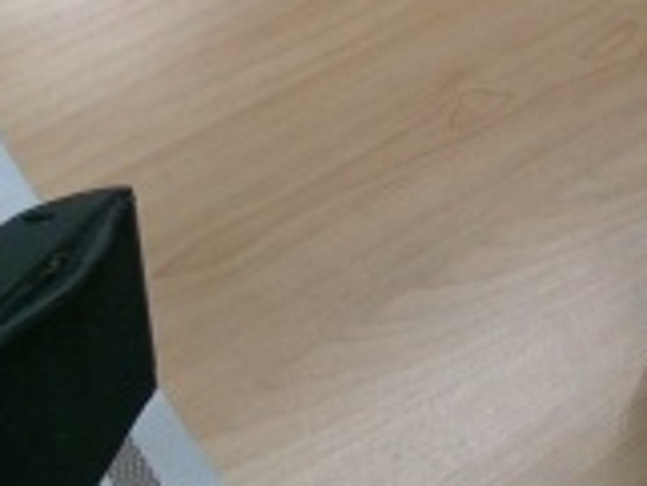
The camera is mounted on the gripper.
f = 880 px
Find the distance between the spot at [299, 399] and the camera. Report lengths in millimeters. 283 millimeters
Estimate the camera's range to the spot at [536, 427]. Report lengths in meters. 0.274 meters
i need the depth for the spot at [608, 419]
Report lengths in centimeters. 27.4 centimeters
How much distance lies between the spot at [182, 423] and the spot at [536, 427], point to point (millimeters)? 111 millimeters
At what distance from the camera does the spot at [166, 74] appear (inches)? 14.3 inches
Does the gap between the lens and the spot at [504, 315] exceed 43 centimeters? No
